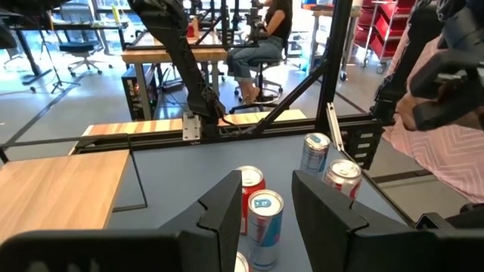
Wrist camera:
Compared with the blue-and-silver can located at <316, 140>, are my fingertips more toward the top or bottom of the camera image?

bottom

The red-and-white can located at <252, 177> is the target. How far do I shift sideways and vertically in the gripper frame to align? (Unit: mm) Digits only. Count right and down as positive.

[4, 157]

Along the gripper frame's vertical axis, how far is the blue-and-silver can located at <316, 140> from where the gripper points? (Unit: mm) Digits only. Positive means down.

129

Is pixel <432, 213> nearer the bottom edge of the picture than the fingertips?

yes

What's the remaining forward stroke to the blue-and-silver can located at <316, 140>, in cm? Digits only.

39.8

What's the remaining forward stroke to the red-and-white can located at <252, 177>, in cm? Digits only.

28.6

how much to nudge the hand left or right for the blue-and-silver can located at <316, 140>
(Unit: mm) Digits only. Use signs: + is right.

143

